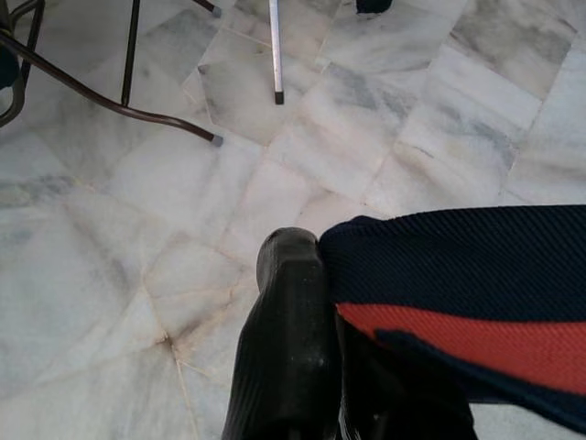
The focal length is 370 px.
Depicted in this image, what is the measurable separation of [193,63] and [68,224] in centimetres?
54.6

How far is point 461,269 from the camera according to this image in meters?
0.06

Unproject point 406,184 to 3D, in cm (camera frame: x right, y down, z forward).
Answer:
(26.7, -8.5, 90.1)

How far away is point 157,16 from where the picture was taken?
3.681 feet

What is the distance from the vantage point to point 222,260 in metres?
0.85

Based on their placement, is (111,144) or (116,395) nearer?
(116,395)

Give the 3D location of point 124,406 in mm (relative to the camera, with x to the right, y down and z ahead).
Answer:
(-355, 384, 756)

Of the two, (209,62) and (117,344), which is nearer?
(117,344)

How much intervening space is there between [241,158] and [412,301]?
2.973 feet

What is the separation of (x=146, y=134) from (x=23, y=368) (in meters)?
0.60

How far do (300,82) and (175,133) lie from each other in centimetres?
36.4

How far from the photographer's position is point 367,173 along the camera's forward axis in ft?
2.99

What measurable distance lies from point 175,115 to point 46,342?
24.40 inches

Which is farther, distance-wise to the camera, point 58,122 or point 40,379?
point 58,122

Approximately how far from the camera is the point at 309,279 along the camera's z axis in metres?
0.06

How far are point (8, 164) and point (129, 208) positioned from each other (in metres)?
0.36

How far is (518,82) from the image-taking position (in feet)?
3.27

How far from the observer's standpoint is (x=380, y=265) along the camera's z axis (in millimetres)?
63

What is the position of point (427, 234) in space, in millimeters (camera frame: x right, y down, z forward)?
(24, 3, 68)

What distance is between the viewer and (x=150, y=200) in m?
0.91

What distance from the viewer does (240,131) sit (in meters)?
0.96
